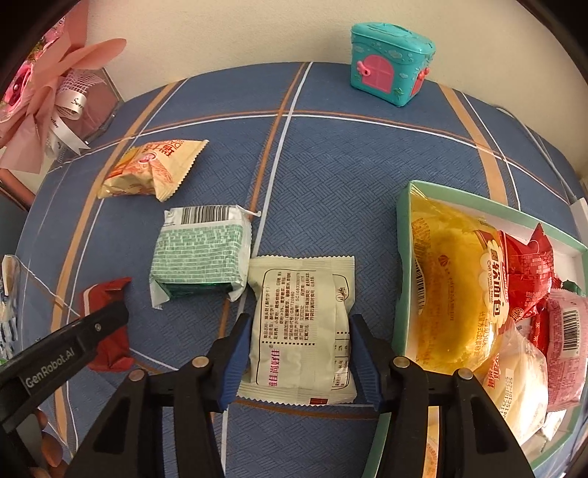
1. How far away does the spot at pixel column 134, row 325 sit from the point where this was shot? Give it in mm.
It's roughly 132 millimetres from the lens.
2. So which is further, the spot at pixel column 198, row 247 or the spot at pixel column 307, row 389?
The spot at pixel column 198, row 247 is farther.
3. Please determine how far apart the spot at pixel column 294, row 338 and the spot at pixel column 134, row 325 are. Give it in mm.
Around 125 millimetres.
